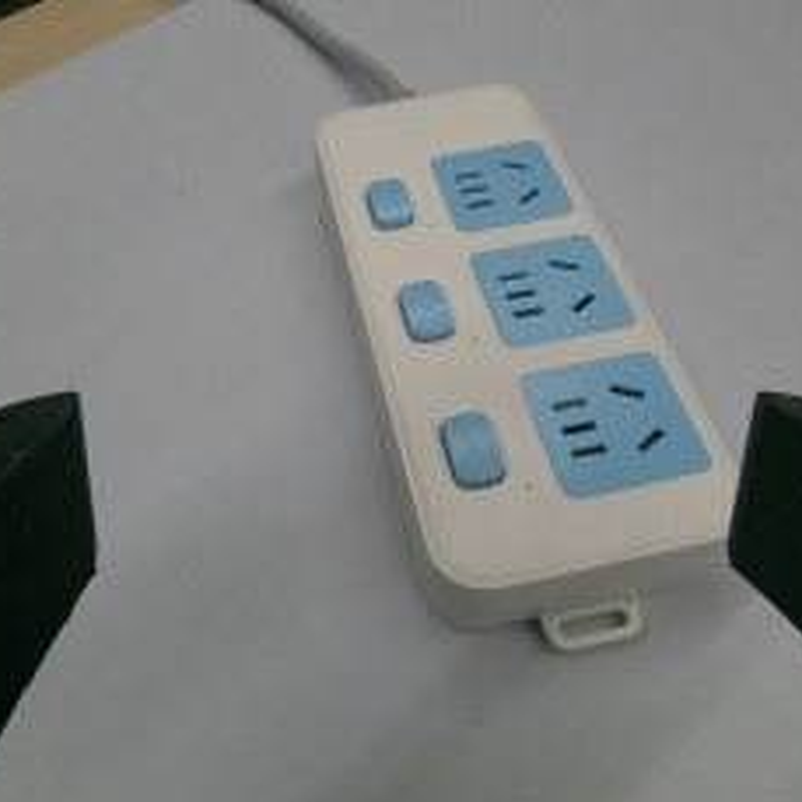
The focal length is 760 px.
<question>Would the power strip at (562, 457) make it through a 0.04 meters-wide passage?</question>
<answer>No</answer>
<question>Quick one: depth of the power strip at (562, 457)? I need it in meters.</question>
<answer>0.168</answer>
